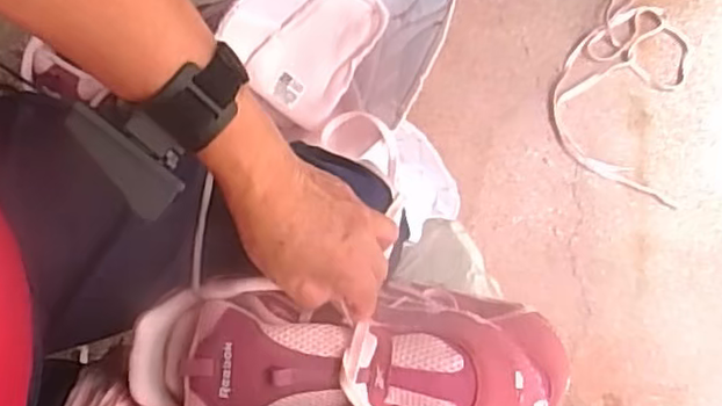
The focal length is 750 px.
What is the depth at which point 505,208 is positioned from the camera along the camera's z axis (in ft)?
3.211

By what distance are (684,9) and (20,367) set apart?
0.992 m

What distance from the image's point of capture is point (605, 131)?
1024 millimetres

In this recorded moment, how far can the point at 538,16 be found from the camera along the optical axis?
104.4 centimetres

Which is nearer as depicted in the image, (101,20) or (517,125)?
(101,20)

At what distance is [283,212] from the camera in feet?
1.293

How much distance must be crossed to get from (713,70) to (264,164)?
87.8 centimetres

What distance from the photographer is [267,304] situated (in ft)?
1.630

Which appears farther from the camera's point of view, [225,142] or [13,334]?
[13,334]

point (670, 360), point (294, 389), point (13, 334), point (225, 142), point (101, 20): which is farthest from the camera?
point (670, 360)

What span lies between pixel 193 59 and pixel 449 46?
0.699m

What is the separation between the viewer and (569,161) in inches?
39.58

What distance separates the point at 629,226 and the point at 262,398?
0.679 metres

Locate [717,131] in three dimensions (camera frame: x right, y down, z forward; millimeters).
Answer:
(478, -96, 1063)

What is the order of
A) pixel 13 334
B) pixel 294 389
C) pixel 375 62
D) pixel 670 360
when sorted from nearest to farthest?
pixel 13 334 → pixel 294 389 → pixel 375 62 → pixel 670 360

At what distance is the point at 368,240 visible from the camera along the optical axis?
0.436m

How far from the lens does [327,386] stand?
1.523ft

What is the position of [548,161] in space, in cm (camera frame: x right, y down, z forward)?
(24.0, -5.3, 100.0)

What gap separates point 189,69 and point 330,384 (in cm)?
21.7

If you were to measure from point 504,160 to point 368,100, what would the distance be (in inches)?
14.95

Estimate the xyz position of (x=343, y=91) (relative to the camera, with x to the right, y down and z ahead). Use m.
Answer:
(-0.017, -0.098, 0.661)

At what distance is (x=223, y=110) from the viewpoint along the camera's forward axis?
1.185ft

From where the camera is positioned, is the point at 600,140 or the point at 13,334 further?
the point at 600,140
